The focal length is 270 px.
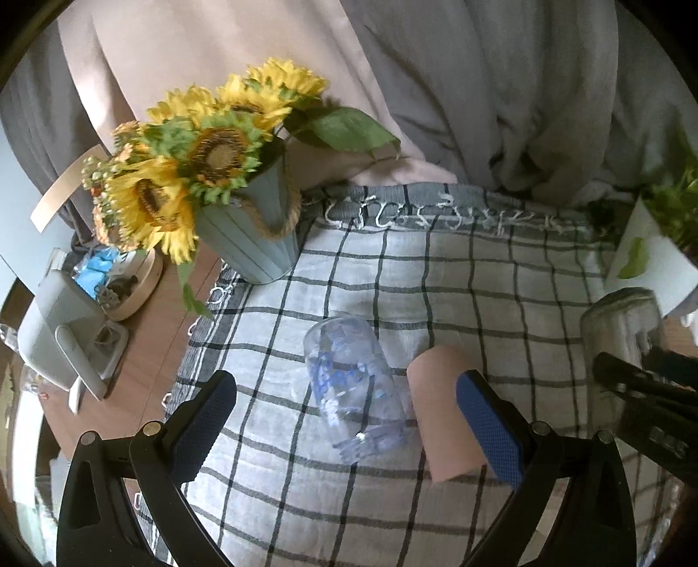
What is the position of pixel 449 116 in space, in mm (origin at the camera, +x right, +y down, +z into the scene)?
(131, -232, 269)

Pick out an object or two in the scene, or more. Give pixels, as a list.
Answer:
- checked cloth (480, 271)
- round wooden tray (139, 290)
- pink cup (445, 415)

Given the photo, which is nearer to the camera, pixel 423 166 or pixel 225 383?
pixel 225 383

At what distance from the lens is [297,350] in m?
0.260

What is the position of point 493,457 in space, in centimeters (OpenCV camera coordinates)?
(4.8, 5.2, 6.6)

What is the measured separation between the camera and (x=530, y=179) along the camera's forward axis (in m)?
0.288

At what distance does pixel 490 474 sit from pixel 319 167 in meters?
0.410

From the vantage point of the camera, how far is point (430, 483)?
0.169 meters

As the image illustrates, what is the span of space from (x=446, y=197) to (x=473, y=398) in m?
0.322

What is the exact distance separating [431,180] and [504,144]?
0.122m

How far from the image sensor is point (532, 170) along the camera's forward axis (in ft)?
0.905

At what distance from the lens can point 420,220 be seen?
0.331 meters

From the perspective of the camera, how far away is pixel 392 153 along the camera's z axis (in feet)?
1.103

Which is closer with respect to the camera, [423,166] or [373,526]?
[373,526]

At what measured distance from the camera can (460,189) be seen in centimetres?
33.6

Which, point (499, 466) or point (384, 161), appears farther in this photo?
point (384, 161)

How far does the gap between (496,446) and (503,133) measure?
0.358 m

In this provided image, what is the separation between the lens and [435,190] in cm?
33.9
